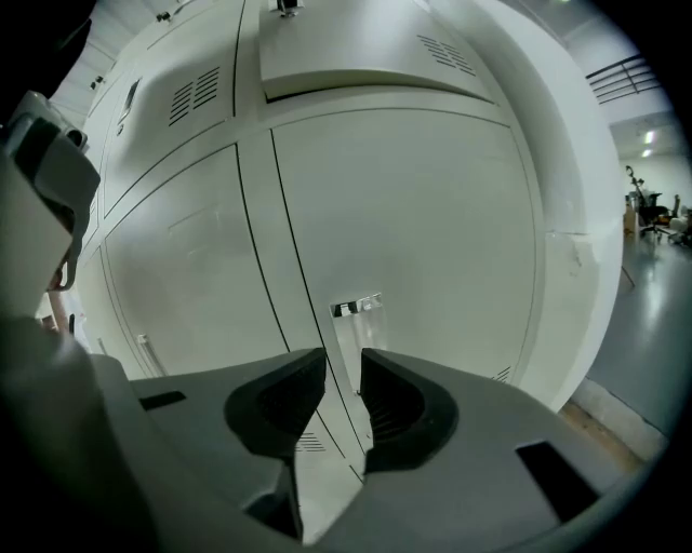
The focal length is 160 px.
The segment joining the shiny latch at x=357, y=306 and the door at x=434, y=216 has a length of 9.4 centimeters.
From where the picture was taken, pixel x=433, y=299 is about 12.9 centimeters away.
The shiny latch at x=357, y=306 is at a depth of 12.7 centimeters.
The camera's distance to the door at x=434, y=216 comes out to 11.6 centimeters.
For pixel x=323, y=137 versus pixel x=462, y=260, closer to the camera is pixel x=323, y=137.
